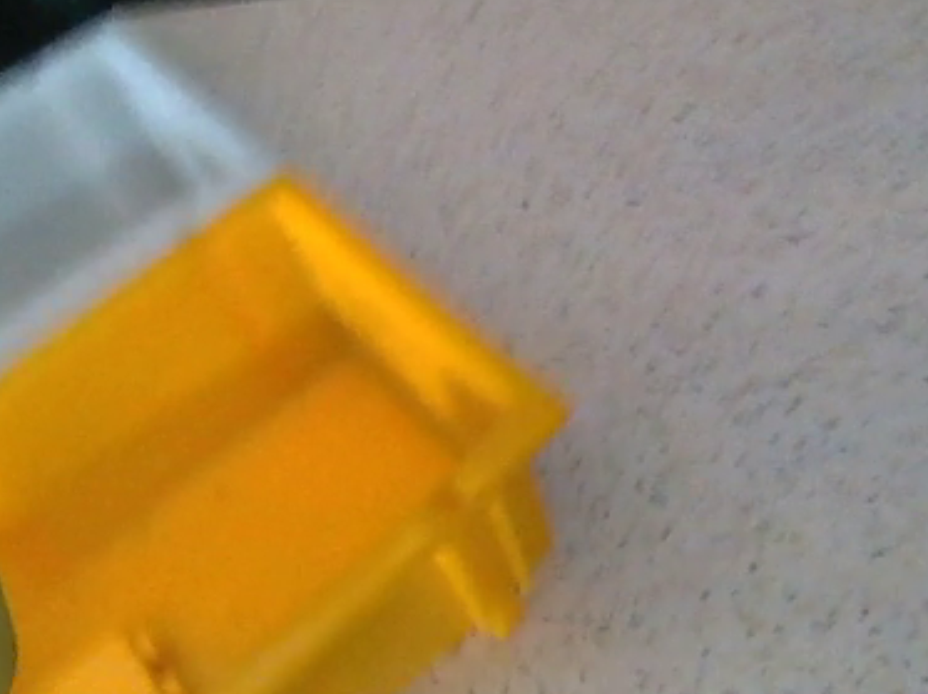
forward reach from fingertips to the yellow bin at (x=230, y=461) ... 18.0 cm
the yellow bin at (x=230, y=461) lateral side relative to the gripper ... left
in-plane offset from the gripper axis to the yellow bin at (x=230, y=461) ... 8.0 cm to the left, then 12.6 cm down
